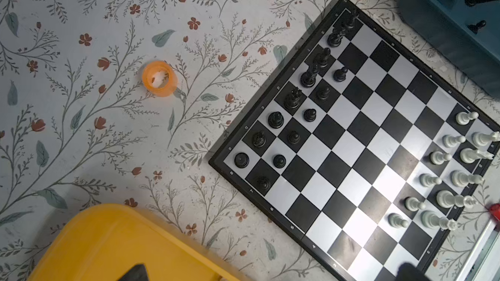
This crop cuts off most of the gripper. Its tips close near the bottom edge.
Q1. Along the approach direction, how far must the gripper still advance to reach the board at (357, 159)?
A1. 20.8cm.

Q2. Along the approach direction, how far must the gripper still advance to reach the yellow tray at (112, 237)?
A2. 15.6cm.

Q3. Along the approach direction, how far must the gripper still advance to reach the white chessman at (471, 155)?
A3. 20.7cm.

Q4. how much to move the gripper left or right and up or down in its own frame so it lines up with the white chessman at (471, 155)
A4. Move 25.5cm right and 7.6cm down.

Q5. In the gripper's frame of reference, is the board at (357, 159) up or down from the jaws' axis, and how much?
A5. You'd move 8.2cm down.

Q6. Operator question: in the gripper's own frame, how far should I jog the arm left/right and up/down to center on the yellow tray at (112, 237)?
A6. Move the gripper 18.5cm left and 14.9cm down.

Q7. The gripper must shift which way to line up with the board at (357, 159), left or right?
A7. I'm going with right.

